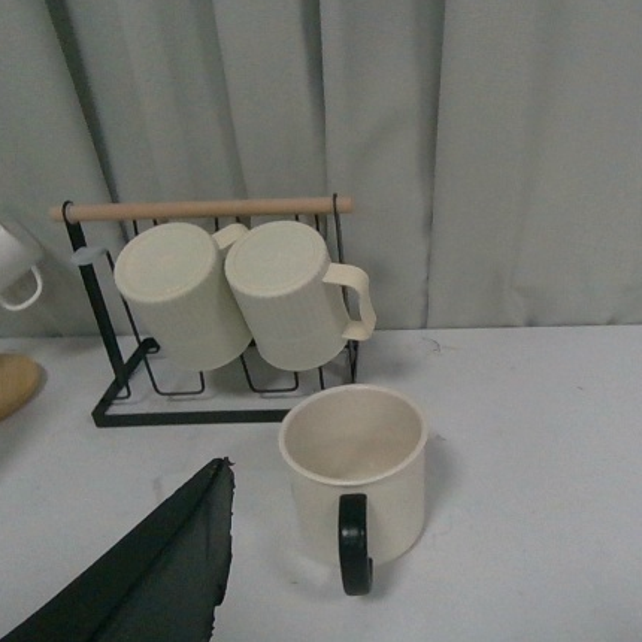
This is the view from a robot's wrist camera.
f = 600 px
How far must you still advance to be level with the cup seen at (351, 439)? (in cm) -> Around 25.8 cm
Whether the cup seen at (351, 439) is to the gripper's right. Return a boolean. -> False
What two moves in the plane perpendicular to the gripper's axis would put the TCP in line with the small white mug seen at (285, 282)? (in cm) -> Left 9.0 cm and down 10.9 cm
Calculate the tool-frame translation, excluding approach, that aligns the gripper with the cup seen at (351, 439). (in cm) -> Left 4.7 cm and down 21.7 cm
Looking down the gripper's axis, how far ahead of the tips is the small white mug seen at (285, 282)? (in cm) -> Around 29.5 cm
